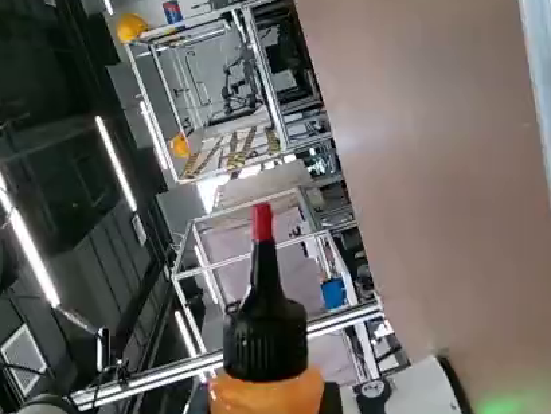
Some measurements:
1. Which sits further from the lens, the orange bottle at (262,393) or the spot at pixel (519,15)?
spot at pixel (519,15)
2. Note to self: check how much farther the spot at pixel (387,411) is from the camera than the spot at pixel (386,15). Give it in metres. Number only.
0.190
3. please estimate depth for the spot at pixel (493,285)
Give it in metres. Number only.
0.474
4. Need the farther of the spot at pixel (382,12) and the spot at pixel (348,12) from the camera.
spot at pixel (348,12)
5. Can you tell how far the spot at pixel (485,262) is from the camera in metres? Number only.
0.480
